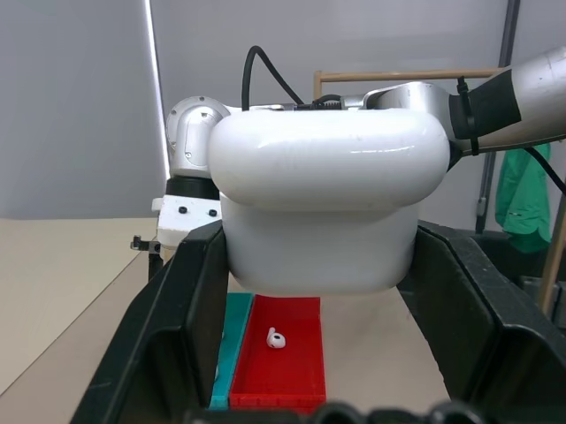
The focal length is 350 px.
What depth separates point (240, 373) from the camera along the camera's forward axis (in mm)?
283

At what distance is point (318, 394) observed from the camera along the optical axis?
262mm

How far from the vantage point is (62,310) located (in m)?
0.413

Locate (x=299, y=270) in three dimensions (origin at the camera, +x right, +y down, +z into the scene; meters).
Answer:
(0.004, 0.015, 0.090)

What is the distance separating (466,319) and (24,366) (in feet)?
1.314

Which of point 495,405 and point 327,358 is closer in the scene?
point 495,405

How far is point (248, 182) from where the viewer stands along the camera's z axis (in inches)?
2.86

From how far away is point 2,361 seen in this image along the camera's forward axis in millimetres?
330

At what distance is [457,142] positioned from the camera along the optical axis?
29.8 cm

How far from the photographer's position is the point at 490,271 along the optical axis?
68 millimetres

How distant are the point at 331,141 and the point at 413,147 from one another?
17mm

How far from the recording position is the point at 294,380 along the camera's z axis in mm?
289

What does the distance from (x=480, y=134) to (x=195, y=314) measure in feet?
0.994

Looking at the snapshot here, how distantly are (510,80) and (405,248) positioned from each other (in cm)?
26.7

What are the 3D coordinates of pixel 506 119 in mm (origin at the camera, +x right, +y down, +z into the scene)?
(180, -76, 278)

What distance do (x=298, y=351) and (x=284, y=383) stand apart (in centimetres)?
4.1

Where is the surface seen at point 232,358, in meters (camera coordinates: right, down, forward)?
(-0.045, 0.129, 0.308)

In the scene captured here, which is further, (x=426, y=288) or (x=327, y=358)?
(x=327, y=358)

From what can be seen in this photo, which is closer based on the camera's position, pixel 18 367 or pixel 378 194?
pixel 378 194

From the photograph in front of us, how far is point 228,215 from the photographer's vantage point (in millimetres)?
88
